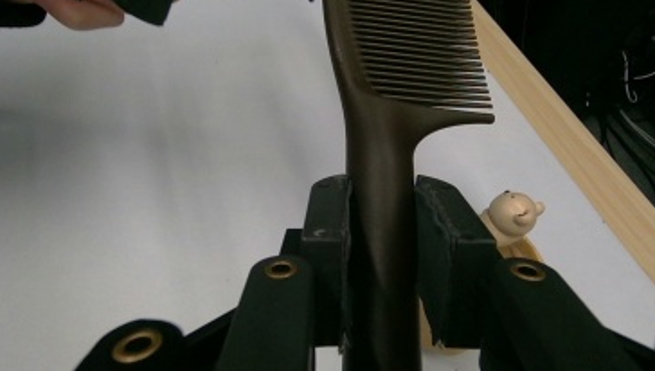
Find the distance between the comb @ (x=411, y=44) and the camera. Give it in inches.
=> The camera is separated from the comb @ (x=411, y=44) by 3.8 in.
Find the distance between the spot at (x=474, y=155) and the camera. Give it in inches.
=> The spot at (x=474, y=155) has a depth from the camera of 14.4 in.
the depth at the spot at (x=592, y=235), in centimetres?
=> In camera coordinates, the spot at (x=592, y=235) has a depth of 33.7 cm.
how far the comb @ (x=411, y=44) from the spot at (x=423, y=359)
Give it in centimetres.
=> The spot at (x=423, y=359) lies at a distance from the comb @ (x=411, y=44) of about 23.1 cm.
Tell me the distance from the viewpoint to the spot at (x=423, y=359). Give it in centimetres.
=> The spot at (x=423, y=359) lies at roughly 26.5 cm from the camera.
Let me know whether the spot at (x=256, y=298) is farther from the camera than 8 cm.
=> No.
